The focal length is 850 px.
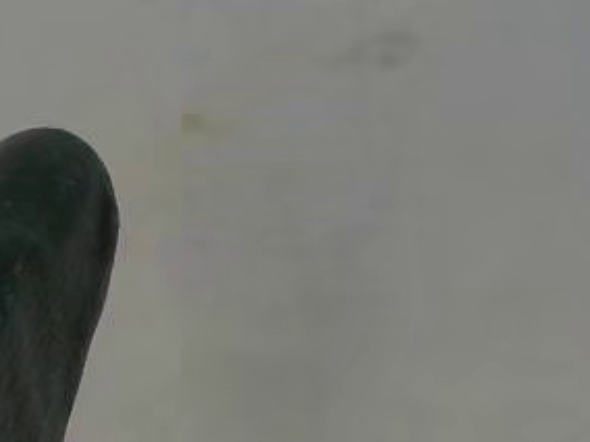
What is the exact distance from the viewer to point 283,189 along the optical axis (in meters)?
0.335

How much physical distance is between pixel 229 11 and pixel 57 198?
0.201 m

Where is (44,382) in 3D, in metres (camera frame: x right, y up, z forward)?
(-0.022, -0.014, 0.077)

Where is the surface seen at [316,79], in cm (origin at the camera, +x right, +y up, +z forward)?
(0.8, 5.1, 30.1)

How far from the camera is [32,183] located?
0.087m

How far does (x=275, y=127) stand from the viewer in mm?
313

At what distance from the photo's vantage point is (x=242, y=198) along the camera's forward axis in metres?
0.334

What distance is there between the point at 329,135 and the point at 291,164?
19 millimetres

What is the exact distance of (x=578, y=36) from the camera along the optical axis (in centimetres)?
30.3

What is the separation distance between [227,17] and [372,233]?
0.402 ft

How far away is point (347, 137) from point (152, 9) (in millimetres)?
91

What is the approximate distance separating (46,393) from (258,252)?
0.913ft

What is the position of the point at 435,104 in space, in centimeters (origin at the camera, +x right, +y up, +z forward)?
(5.3, 4.4, 31.7)

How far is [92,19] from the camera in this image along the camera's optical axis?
271 millimetres

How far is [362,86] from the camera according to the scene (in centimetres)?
30.6

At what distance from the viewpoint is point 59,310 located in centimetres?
8.1

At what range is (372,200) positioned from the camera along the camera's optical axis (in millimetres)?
346
